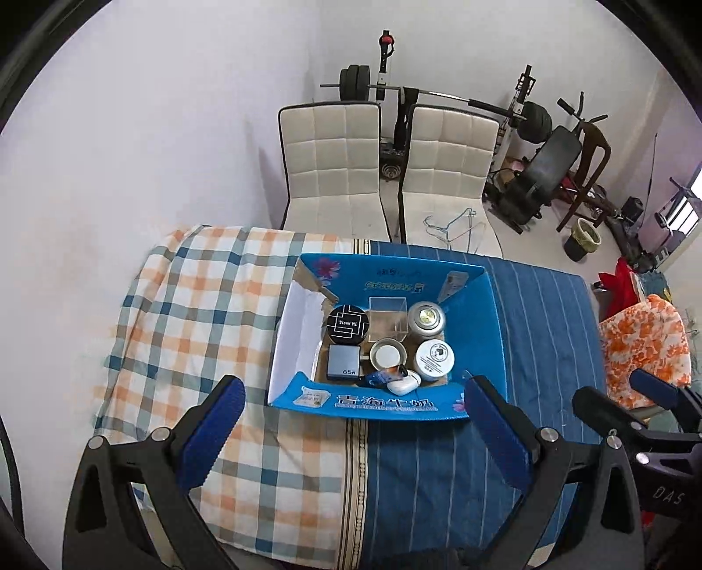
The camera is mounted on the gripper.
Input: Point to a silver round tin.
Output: (426,319)
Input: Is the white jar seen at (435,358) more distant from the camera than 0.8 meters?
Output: No.
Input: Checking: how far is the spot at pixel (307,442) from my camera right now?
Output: 0.39 meters.
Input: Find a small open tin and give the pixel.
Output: (387,354)
